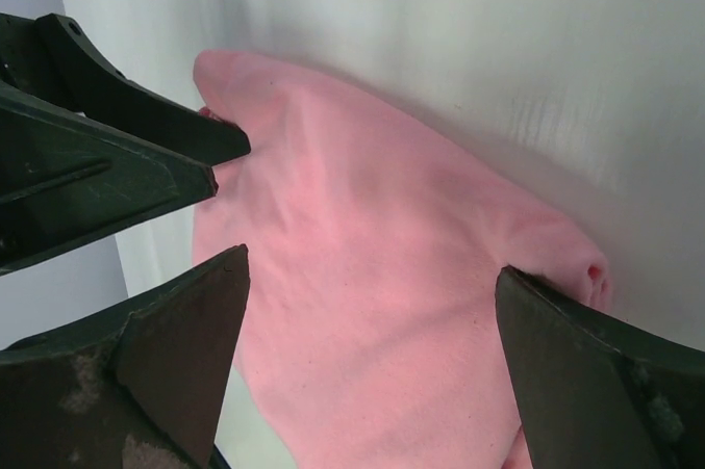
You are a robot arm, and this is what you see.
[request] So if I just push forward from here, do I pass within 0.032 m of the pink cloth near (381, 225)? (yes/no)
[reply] Yes
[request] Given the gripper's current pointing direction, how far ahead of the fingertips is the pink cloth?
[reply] 0.030 m
